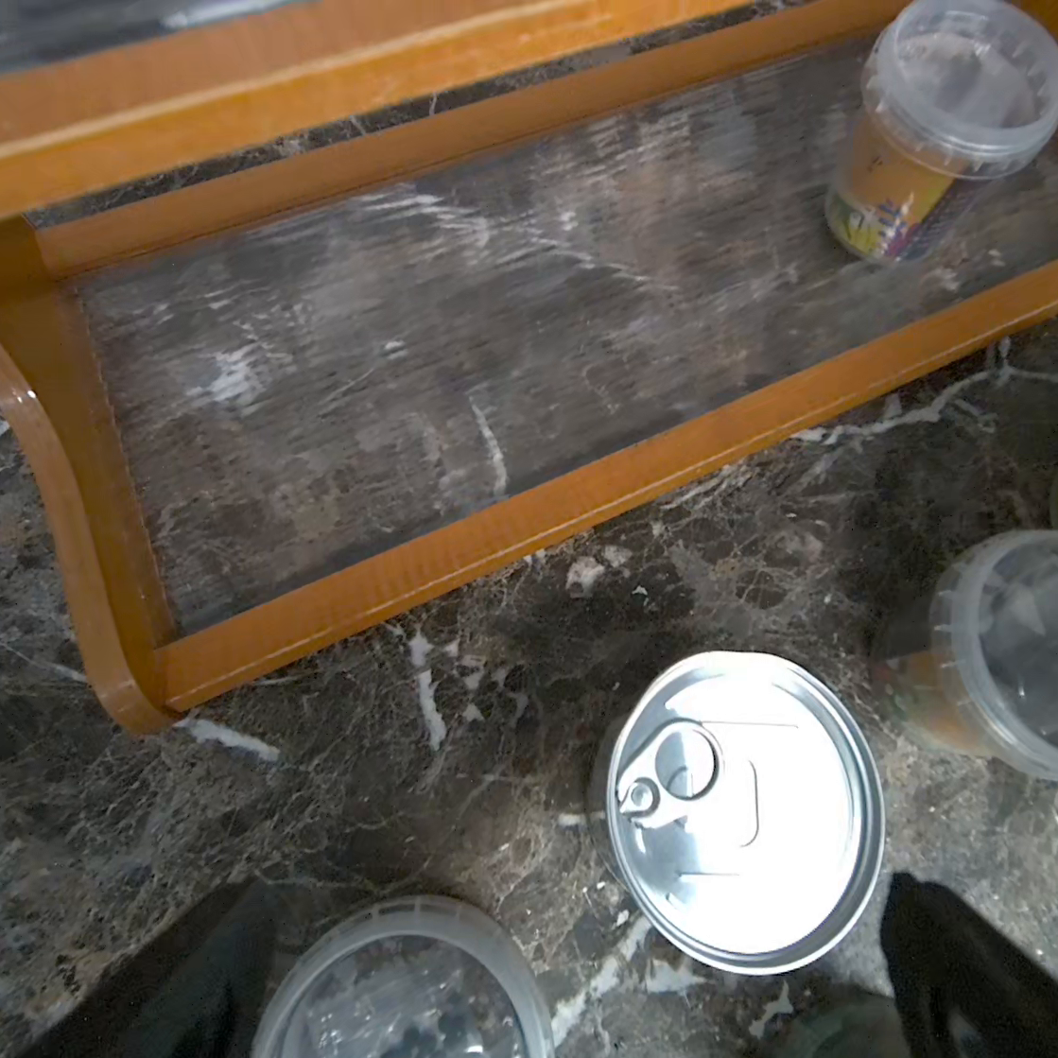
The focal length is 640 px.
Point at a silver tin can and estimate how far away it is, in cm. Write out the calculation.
Location: (737, 777)
Opposite edges: (631, 892), (860, 731)
Size in the image = sqrt((860 - 631)^2 + (892 - 731)^2) = 280 px
Actual size ≈ 7.5 cm
Depth = focal length * actual size / size in the image = 640 * 7.5 / 280 = 17.1 cm
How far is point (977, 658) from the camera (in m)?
0.180
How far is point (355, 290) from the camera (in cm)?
27.5
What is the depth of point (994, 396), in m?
0.286
